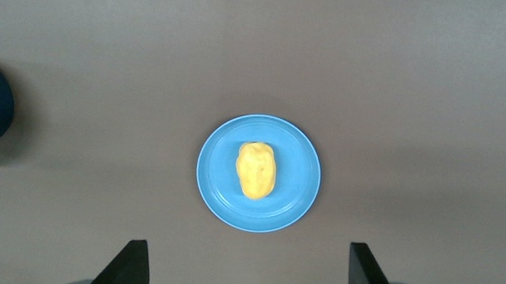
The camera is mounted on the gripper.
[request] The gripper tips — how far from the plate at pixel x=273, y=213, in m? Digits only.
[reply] 0.428
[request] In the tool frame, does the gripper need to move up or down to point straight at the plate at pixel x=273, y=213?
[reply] down
